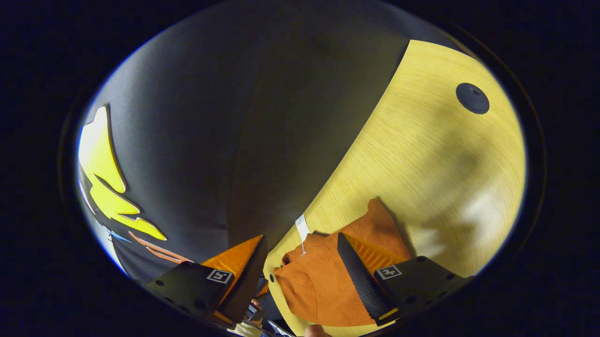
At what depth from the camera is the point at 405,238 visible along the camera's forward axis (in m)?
0.151

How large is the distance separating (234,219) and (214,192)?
0.312 feet

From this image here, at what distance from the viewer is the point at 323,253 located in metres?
0.258

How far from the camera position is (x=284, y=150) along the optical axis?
0.663 feet

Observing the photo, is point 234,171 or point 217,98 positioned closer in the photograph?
point 217,98

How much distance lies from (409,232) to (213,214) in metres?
0.297

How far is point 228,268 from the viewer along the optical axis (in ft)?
0.249

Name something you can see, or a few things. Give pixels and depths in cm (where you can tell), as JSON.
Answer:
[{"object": "table", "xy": [422, 155], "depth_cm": 15.7}, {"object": "round dark cap", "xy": [472, 98]}, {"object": "garment", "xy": [324, 285], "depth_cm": 23.4}]

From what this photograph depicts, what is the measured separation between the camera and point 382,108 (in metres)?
0.227

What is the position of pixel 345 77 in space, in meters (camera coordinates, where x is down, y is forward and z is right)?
(-0.145, 0.159, 0.061)

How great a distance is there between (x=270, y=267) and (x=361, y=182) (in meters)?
0.596

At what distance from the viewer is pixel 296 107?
163 mm

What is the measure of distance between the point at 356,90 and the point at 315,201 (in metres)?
0.281

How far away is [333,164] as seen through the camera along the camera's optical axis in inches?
11.57

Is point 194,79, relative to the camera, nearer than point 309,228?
Yes

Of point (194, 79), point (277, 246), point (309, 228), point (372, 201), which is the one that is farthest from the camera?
point (277, 246)

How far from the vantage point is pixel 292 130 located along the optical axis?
0.184m

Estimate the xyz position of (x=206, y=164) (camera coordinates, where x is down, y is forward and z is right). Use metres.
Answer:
(-0.010, 0.149, -0.108)
